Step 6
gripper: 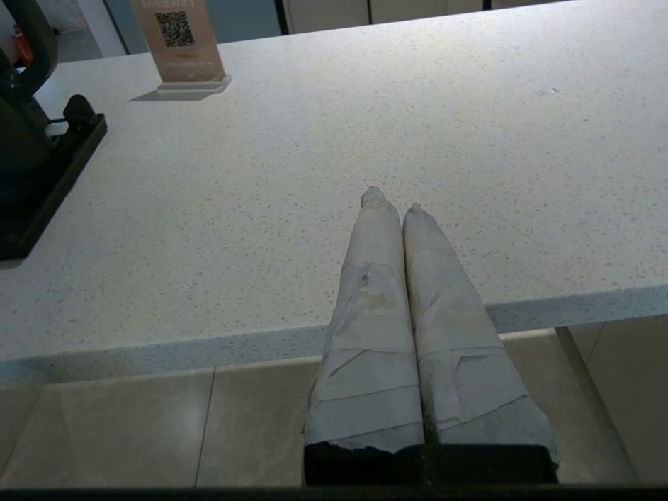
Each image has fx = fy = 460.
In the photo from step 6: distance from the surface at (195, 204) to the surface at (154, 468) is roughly 100 cm
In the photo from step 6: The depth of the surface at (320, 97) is 57 cm.
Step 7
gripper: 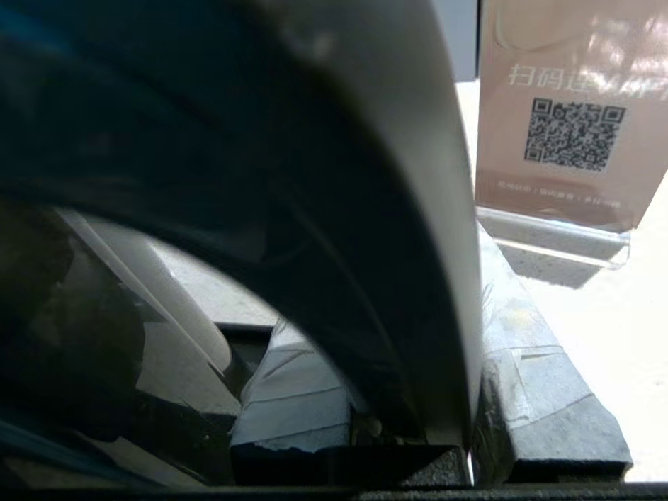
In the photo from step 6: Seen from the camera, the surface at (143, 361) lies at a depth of 34 cm.
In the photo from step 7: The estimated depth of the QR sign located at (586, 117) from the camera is 22 cm.
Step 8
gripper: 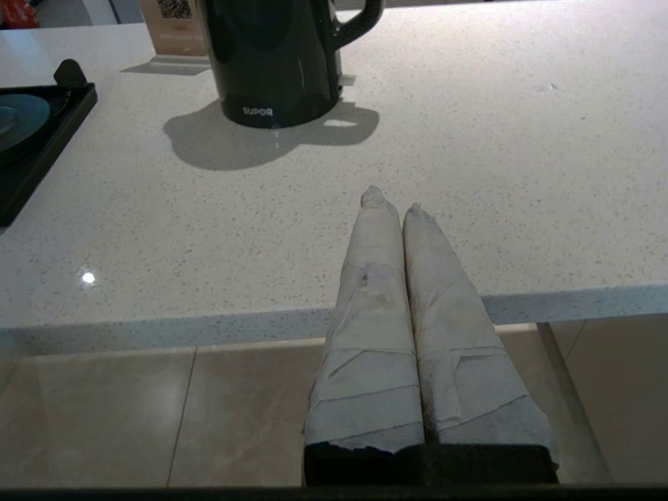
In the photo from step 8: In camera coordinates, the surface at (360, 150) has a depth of 45 cm.
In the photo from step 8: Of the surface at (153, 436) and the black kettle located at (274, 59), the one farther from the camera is the surface at (153, 436).
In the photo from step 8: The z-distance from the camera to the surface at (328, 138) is 47 cm.
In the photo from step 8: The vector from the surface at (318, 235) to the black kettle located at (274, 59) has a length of 20 cm.
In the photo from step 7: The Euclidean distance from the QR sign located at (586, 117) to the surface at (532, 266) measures 10 cm.
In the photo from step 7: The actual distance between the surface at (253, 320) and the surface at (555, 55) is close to 23 cm.
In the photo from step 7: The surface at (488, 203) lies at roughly 30 cm from the camera.
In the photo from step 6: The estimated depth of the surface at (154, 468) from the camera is 118 cm.
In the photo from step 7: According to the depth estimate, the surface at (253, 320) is 30 cm from the camera.
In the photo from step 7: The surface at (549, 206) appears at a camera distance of 28 cm.
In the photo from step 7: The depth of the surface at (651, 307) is 25 cm.
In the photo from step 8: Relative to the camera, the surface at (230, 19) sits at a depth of 43 cm.
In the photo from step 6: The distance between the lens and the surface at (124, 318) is 35 cm.
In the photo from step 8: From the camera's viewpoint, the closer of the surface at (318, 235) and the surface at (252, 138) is the surface at (318, 235).
